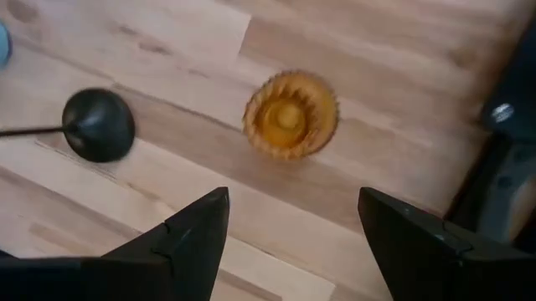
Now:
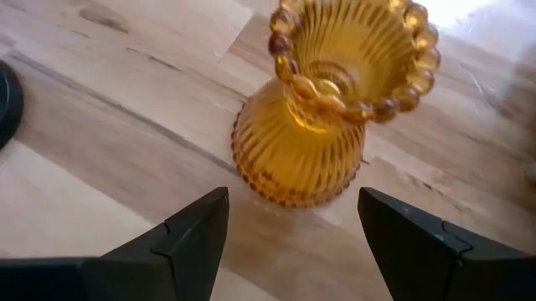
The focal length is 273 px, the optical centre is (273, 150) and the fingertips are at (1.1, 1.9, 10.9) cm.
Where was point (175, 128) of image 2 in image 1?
[214, 114]
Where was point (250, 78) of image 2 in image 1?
[256, 73]
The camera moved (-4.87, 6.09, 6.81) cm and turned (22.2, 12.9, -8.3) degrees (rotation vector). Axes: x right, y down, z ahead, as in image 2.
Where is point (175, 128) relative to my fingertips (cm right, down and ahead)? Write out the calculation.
Match in image 1: (214, 114)
Lens distortion: small
With the camera's turn undone = (214, 114) rotated by (-22.2, -12.9, 8.3) degrees = (141, 209)
Disparity in y = 209 - 128 = 81 px
Pixels from centre = 209 - 150 = 59 px
Depth = (focal length * move down - pixels from centre * move ahead) / disparity = (273 * 6.09 - 59 * 6.81) / 81 = (1662.57 - 401.79) / 81 = 1260.78 / 81 = 15.6 cm
Right of the camera = (x - centre x) * depth / focal length = (175 - 273) * 15.6 / 273 = -5.6 cm
Down from the camera = (y - centre y) * depth / focal length = (128 - 150) * 15.6 / 273 = -1.3 cm
From the fingertips = (right, down, depth) - fingertips = (-5.6, -1.3, 15.6) - (1.1, 1.9, 10.9) = (-6.7, -3.2, 4.7) cm
Between the fingers? no
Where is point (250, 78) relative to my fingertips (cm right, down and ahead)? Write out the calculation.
Match in image 1: (256, 73)
Lens distortion: small
With the camera's turn undone = (256, 73) rotated by (-22.2, -12.9, 8.3) degrees = (197, 174)
Disparity in y = 174 - 78 = 96 px
Pixels from centre = 174 - 150 = 24 px
Depth = (focal length * move down - pixels from centre * move ahead) / disparity = (273 * 6.09 - 24 * 6.81) / 96 = (1662.57 - 163.44) / 96 = 1499.13 / 96 = 15.6 cm
Right of the camera = (x - centre x) * depth / focal length = (250 - 273) * 15.6 / 273 = -1.3 cm
Down from the camera = (y - centre y) * depth / focal length = (78 - 150) * 15.6 / 273 = -4.1 cm
From the fingertips = (right, down, depth) - fingertips = (-1.3, -4.1, 15.6) - (1.1, 1.9, 10.9) = (-2.4, -6.0, 4.7) cm
Between the fingers? no
